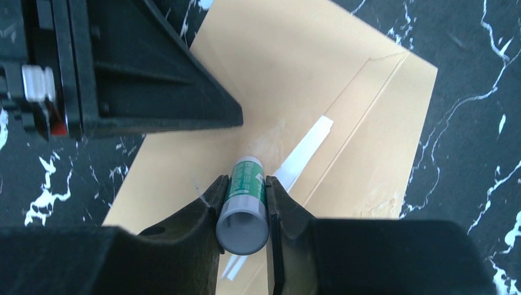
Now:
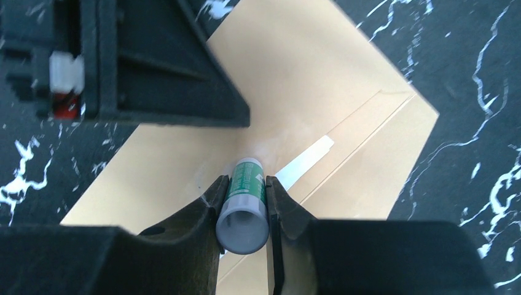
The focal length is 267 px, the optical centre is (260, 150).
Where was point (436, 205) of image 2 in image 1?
[463, 168]
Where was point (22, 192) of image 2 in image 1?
[50, 205]
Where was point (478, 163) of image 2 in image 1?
[504, 115]
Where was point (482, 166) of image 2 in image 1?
[509, 117]
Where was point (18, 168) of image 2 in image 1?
[44, 182]
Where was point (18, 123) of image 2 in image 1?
[39, 140]
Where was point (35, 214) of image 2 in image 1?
[63, 225]
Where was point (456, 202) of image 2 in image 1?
[486, 161]
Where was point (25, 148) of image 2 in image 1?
[48, 162]
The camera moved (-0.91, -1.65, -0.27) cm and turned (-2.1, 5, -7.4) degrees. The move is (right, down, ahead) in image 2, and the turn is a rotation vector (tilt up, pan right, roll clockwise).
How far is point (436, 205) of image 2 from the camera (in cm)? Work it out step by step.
Same point in image 1: (463, 168)
Lens distortion: small
Corrected for the turn = (463, 168) rotated by (2.1, -5, 7.4) degrees = (425, 180)
Shift in y = 180 - 205 = -25 px
Pixels from centre = 180 - 150 = 30 px
Depth = (focal length · move down - pixels from centre · move ahead) / shift = (267 · (-1.65) - 30 · (-0.27)) / (-25) = (-440.55 - (-8.1)) / (-25) = -432.45 / (-25) = 17.3 cm
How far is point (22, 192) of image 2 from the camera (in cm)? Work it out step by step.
Same point in image 1: (50, 205)
Lens distortion: small
Corrected for the turn = (50, 205) rotated by (2.1, -5, 7.4) degrees = (5, 168)
Shift in y = 168 - 192 = -24 px
Pixels from centre = 168 - 150 = 18 px
Depth = (focal length · move down - pixels from centre · move ahead) / shift = (267 · (-1.65) - 18 · (-0.27)) / (-24) = (-440.55 - (-4.86)) / (-24) = -435.69 / (-24) = 18.2 cm
